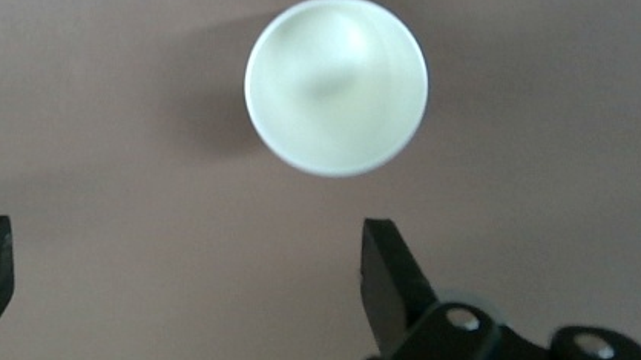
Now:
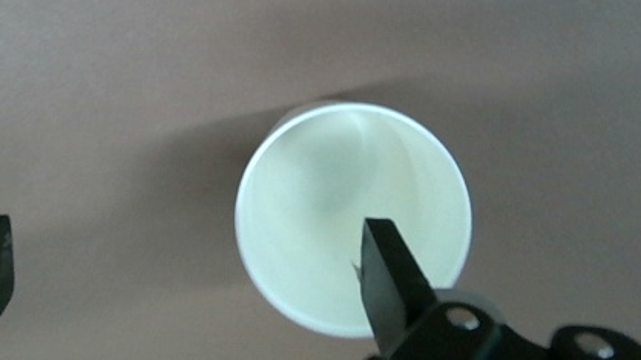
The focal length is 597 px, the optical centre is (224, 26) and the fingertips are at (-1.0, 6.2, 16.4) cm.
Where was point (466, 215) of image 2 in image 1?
[427, 83]
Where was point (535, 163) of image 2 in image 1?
[497, 55]
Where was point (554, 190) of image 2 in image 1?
[512, 79]
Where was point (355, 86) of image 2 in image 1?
out of view
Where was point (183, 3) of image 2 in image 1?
out of view
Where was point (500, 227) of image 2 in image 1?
[462, 106]
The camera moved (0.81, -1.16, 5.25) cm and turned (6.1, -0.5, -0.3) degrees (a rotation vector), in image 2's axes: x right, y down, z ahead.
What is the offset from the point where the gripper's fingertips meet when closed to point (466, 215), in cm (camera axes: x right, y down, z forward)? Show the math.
In image 1: (427, 83)
Lens distortion: small
Corrected for the turn = (427, 83) rotated by (-6.1, 0.5, 0.3) degrees = (436, 149)
Disparity in y = 149 - 215 = -66 px
Pixels from centre = 149 - 26 = 123 px
Depth = (focal length × move down - pixels from centre × move ahead) / disparity = (597 × (-1.16) - 123 × 5.25) / (-66) = (-692.52 - 645.75) / (-66) = -1338.27 / (-66) = 20.3 cm
Right of the camera = (x - centre x) × depth / focal length = (466 - 224) × 20.3 / 597 = 8.2 cm
Down from the camera = (y - centre y) × depth / focal length = (215 - 26) × 20.3 / 597 = 6.4 cm
Offset = (right, down, depth) - fingertips = (8.2, 6.4, 20.3) - (-1.0, 6.2, 16.4) = (9.2, 0.2, 3.9) cm
Between the fingers? no
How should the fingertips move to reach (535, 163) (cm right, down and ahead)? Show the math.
In image 1: (497, 55)
Lens distortion: small
Corrected for the turn = (497, 55) rotated by (-6.1, 0.5, 0.3) degrees = (506, 121)
Disparity in y = 121 - 163 = -42 px
Pixels from centre = 121 - 26 = 95 px
Depth = (focal length × move down - pixels from centre × move ahead) / disparity = (597 × (-1.16) - 95 × 5.25) / (-42) = (-692.52 - 498.75) / (-42) = -1191.27 / (-42) = 28.4 cm
Right of the camera ≈ 15.0 cm
Down from the camera ≈ 6.6 cm
Offset = (right, down, depth) - fingertips = (15.0, 6.6, 28.4) - (-1.0, 6.2, 16.4) = (16.0, 0.4, 12.0) cm
Between the fingers? no
